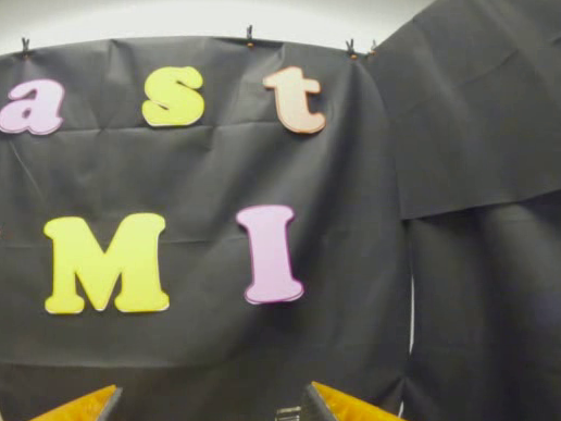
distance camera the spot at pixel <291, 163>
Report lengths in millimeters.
1077 millimeters
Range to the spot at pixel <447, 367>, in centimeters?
81 centimeters
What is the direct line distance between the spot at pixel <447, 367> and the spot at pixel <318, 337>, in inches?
16 inches
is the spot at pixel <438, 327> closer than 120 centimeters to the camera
Yes
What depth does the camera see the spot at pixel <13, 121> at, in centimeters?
86 centimeters
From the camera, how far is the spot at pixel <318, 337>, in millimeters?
947 millimeters
